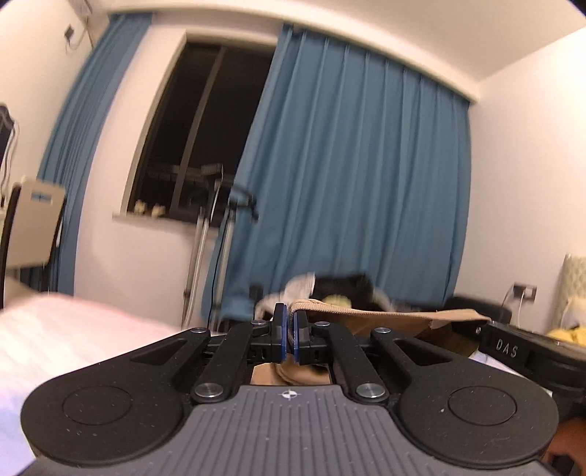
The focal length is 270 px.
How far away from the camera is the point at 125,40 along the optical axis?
1310 millimetres

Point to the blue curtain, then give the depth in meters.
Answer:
[348,190], 1.621 meters

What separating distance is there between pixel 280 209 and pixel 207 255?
1.639 ft

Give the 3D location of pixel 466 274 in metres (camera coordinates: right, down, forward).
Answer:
(1.303, 0.211, 1.705)

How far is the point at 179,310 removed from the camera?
4.997 ft

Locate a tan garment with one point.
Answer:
(381,319)

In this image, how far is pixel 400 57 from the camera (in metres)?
1.568

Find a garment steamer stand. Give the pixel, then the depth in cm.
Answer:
(226, 241), 120.8 cm

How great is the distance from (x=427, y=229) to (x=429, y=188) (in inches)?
11.32

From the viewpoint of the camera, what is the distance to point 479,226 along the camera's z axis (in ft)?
5.360

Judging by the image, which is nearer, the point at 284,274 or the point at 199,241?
the point at 199,241

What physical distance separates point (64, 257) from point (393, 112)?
2.378m

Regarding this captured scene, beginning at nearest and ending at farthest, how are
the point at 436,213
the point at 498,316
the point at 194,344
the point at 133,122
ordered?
the point at 194,344, the point at 498,316, the point at 133,122, the point at 436,213

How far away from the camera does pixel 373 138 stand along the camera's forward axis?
1637mm

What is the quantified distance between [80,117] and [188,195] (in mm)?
979

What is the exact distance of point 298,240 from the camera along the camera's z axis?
1607mm

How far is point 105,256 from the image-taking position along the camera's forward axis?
143.9cm

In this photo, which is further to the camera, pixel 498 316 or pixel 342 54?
pixel 342 54

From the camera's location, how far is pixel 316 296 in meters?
1.298

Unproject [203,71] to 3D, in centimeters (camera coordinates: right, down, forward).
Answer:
(-60.8, -124.0, 160.3)
